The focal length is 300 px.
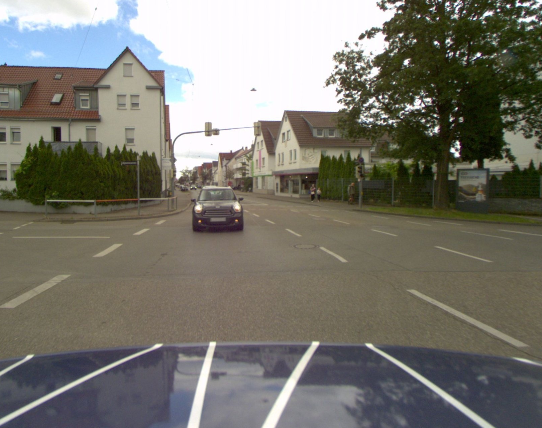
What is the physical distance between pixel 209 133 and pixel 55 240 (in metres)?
12.9

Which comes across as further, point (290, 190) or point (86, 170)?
point (290, 190)

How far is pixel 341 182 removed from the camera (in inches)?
1143

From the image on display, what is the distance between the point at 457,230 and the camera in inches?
541

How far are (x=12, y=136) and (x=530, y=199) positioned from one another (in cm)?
3567

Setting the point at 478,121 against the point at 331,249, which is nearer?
the point at 331,249

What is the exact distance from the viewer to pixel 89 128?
22.0 m

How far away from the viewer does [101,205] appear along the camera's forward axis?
14250 mm

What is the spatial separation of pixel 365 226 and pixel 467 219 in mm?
6764

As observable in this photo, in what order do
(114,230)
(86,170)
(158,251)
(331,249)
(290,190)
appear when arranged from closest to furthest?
(158,251) → (331,249) → (114,230) → (86,170) → (290,190)

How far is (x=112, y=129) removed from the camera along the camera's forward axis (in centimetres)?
2257

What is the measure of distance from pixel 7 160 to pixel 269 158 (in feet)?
116

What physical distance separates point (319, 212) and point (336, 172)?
10.2 m

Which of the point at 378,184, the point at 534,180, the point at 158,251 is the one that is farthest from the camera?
the point at 378,184

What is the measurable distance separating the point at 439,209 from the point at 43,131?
2791 cm

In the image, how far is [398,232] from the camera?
40.3 ft

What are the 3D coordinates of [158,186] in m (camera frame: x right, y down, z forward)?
(-8.88, -2.10, 22.43)

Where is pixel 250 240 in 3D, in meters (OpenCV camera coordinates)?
(-0.69, 0.80, 9.28)

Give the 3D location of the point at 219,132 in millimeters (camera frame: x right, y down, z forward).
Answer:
(-3907, -5892, 21402)

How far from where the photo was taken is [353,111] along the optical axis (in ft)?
57.2

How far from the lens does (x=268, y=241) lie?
9277 mm

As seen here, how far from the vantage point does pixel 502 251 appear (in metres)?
9.38

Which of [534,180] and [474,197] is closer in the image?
[474,197]
